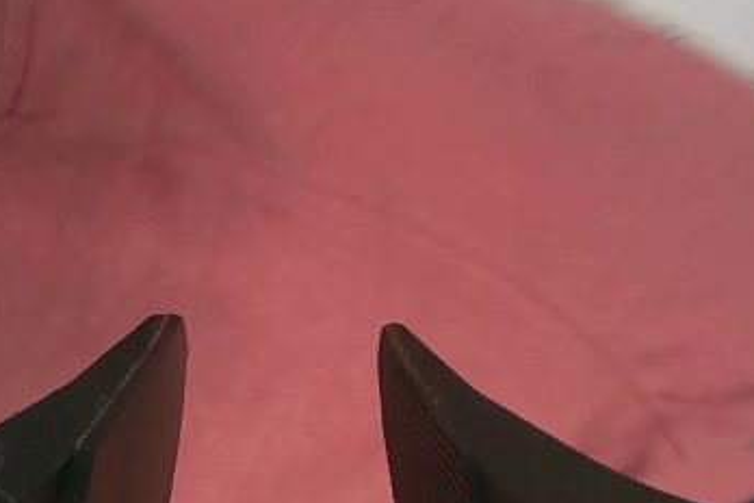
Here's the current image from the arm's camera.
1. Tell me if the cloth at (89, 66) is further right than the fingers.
no
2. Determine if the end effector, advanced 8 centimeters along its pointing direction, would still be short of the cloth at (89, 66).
no
